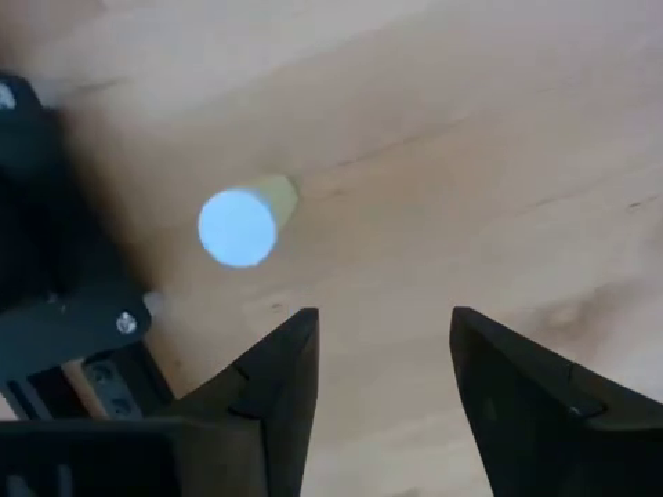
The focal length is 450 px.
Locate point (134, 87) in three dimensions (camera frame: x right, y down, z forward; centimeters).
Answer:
(-8.8, -7.2, 20.1)

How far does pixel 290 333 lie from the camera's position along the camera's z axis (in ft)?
0.289

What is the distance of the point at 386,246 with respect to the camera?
211mm

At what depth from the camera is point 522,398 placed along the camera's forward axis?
66 mm

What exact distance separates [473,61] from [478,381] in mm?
147

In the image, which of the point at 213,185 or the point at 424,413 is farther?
the point at 424,413

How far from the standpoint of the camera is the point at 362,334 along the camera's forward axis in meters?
0.226

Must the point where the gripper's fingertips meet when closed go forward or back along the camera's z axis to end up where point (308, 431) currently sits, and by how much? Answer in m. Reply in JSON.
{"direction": "back", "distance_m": 0.018}

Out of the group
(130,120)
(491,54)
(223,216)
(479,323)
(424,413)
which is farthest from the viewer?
(424,413)

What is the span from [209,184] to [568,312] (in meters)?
0.182

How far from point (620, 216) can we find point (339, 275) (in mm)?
130

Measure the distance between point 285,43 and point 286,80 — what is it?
0.015m

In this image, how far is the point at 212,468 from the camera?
4.2 cm

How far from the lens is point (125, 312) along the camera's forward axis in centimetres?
20.5

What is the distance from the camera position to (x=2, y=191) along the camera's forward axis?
7.47 inches

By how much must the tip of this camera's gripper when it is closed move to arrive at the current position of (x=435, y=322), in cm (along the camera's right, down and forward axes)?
(3.9, 1.6, 11.1)

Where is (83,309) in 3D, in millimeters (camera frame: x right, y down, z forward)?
(-114, 28, 206)

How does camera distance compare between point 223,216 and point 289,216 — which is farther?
point 289,216

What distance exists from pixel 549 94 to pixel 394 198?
0.077 meters

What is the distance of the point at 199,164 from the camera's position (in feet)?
0.683

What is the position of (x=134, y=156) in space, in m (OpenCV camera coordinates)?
(-0.092, -0.043, 0.210)

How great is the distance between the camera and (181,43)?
19.3 centimetres

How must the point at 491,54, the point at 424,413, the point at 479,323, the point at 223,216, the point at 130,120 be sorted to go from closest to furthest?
the point at 479,323
the point at 223,216
the point at 491,54
the point at 130,120
the point at 424,413

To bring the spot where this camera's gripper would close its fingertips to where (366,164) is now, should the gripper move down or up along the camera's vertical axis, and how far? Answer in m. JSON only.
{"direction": "up", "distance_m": 0.058}

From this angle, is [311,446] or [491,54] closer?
[491,54]

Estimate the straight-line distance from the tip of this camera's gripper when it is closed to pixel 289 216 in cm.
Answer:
9.4

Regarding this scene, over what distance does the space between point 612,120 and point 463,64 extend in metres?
0.067
